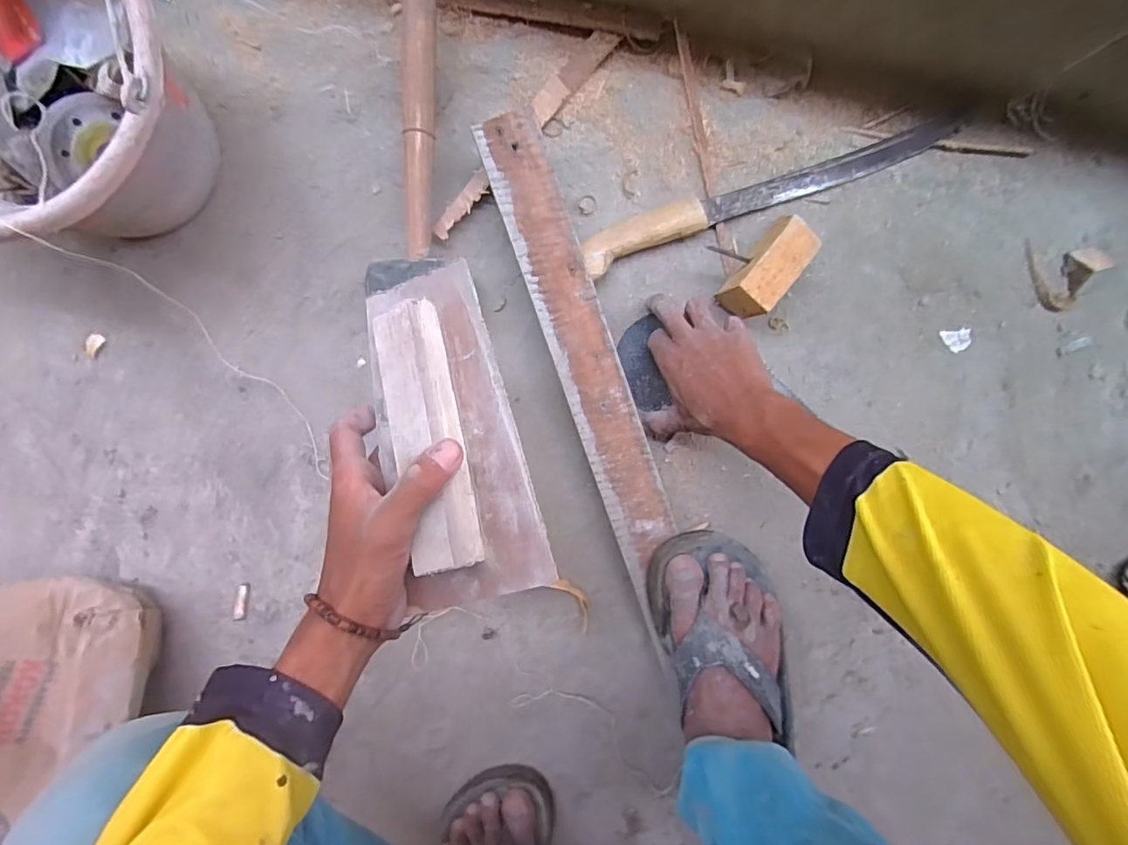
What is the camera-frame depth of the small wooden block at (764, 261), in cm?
50.1
